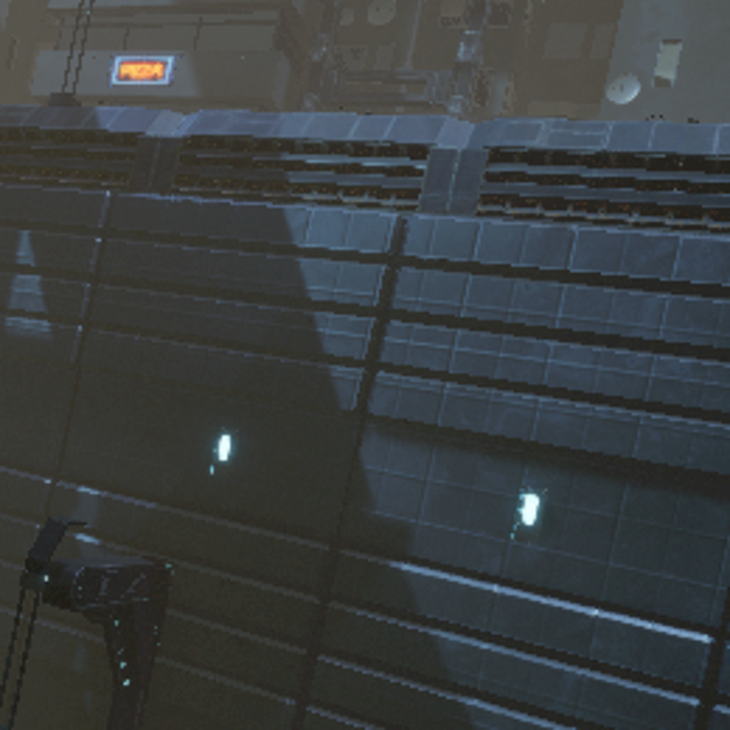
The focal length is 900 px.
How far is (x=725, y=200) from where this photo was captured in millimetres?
16001

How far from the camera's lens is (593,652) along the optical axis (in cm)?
1464

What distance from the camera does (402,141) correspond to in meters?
17.5

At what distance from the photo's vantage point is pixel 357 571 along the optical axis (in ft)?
51.3

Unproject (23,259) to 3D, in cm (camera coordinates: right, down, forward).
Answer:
(-725, -224, 1832)

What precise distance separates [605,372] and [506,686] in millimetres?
5252

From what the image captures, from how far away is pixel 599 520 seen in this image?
49.9 feet

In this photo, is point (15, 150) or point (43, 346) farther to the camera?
point (15, 150)

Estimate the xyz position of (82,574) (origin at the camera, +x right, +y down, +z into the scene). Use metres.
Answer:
(-4.38, 3.25, 13.14)

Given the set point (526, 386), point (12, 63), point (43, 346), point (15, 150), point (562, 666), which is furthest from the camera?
point (12, 63)

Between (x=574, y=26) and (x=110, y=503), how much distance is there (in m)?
25.8

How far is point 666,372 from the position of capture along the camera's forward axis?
1524 cm

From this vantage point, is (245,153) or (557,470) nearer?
(557,470)

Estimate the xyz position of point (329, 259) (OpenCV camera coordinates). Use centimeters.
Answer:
(-78, -185, 1688)

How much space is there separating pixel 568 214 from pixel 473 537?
18.6 ft

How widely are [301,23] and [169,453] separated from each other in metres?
18.1

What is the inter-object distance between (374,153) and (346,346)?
147 inches

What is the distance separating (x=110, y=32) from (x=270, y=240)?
17.7 m

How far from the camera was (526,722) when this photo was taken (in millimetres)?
14614

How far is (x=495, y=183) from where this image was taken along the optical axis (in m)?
16.9

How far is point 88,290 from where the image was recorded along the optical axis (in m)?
17.9

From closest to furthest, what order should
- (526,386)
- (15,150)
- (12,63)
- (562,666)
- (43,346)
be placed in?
(562,666) → (526,386) → (43,346) → (15,150) → (12,63)
